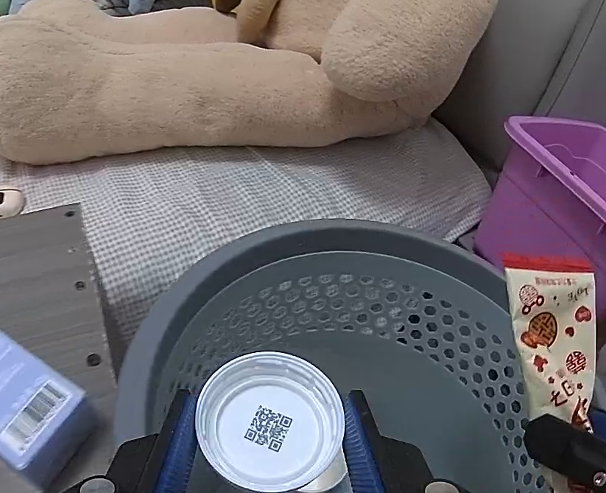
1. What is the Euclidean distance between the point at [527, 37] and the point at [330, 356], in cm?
That's roughly 60.2 cm.
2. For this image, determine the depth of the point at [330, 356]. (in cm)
Around 33.8 cm.
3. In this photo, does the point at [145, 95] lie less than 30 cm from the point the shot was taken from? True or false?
false
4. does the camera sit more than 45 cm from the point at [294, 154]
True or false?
true
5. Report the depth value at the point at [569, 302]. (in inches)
About 6.5 in.
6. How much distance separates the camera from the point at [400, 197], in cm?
58.4 cm.
